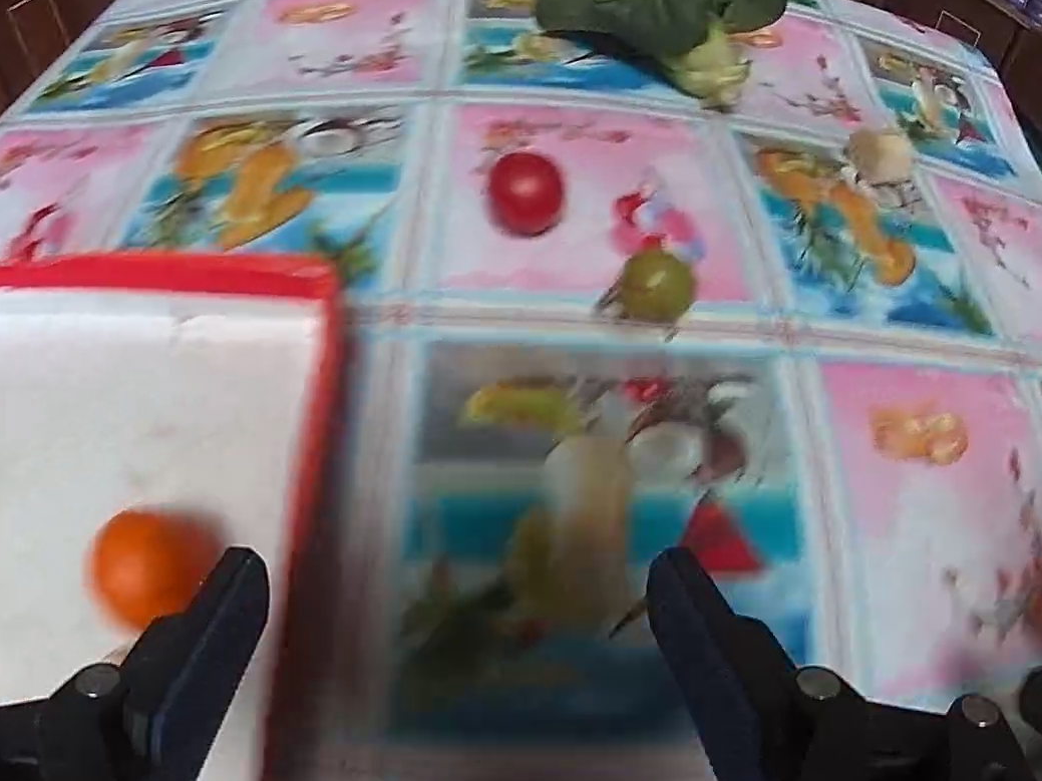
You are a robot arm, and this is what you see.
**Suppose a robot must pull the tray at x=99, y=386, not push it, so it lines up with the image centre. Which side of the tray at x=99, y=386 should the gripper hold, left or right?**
right

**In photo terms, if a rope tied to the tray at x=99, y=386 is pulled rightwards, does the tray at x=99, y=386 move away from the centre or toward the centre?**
toward the centre

